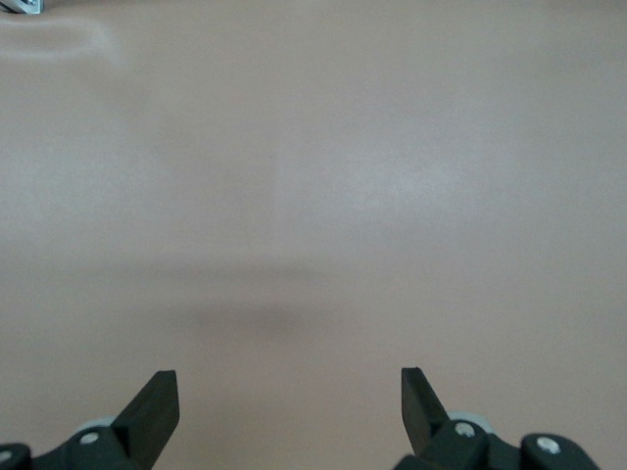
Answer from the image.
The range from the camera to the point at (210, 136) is 64.2cm.
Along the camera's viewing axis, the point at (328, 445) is 65.8cm out.
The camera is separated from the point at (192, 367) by 66.6cm.
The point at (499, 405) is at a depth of 63.5cm.
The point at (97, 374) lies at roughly 67.8cm from the camera.
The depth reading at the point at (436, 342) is 63.6cm.
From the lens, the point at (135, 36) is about 64.1cm away.
